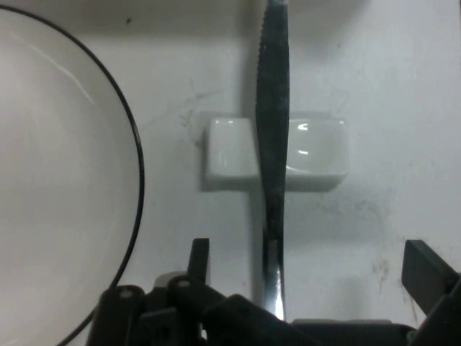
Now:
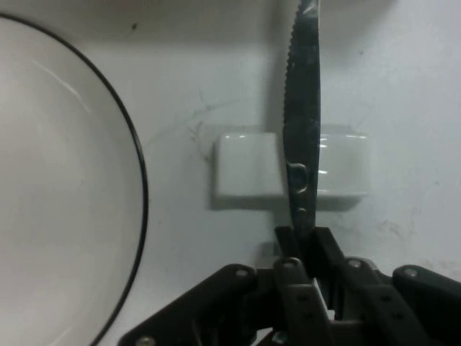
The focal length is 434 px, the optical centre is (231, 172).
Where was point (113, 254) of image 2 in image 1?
[109, 232]
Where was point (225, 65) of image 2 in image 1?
[214, 58]
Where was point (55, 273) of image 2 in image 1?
[53, 251]
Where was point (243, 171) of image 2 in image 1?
[230, 153]
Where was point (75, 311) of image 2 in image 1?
[73, 287]
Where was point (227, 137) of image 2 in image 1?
[216, 122]
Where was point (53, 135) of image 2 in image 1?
[52, 122]
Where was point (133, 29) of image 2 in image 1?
[127, 23]
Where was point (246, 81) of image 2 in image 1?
[234, 72]
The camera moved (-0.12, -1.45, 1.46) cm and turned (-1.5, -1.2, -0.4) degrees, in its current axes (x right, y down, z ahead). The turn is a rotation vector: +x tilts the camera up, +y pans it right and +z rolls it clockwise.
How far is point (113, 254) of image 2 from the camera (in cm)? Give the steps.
In image 1: (109, 232)
Lens distortion: small
With the camera's turn undone = (109, 232) rotated by (1.5, 1.2, 0.4) degrees = (119, 219)
Parallax in y = 219 - 254 = -35 px
Pixels from centre = 219 - 172 = 47 px
Depth = (focal length · move down - pixels from centre · move ahead) / parallax = (434 · (-1.45) - 47 · 1.46) / (-35) = (-629.3 - 68.62) / (-35) = -697.92 / (-35) = 19.9 cm
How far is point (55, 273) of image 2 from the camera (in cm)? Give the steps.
In image 1: (53, 251)
Lens distortion: small
With the camera's turn undone = (53, 251) rotated by (1.5, 1.2, 0.4) degrees = (64, 238)
Parallax in y = 238 - 273 = -35 px
Pixels from centre = 238 - 172 = 66 px
Depth = (focal length · move down - pixels from centre · move ahead) / parallax = (434 · (-1.45) - 66 · 1.46) / (-35) = (-629.3 - 96.36) / (-35) = -725.66 / (-35) = 20.7 cm
